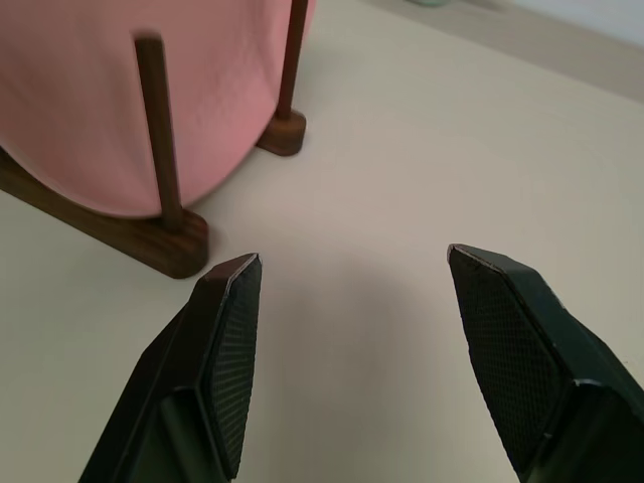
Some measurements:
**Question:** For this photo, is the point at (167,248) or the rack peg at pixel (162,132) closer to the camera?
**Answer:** the rack peg at pixel (162,132)

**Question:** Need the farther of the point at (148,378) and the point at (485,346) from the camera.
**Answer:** the point at (485,346)

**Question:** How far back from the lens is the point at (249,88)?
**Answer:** approx. 21.0 centimeters

